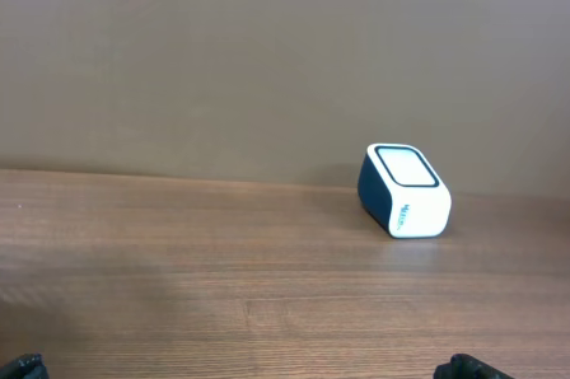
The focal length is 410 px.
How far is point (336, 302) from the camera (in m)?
0.408
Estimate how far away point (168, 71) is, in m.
0.550
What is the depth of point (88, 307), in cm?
36.5
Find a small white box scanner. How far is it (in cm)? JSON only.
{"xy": [405, 196], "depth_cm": 51.2}
